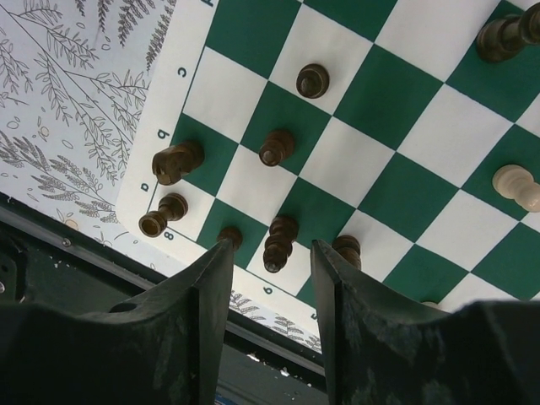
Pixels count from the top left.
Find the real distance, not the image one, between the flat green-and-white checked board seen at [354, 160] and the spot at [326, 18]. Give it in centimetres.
about 6.9 centimetres
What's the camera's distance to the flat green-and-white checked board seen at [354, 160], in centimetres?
about 17.4 centimetres
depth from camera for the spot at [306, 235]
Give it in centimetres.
about 19.7 centimetres
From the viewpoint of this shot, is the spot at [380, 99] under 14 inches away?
yes
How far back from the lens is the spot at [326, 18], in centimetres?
about 15.0 centimetres
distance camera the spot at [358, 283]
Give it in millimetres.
about 93 millimetres
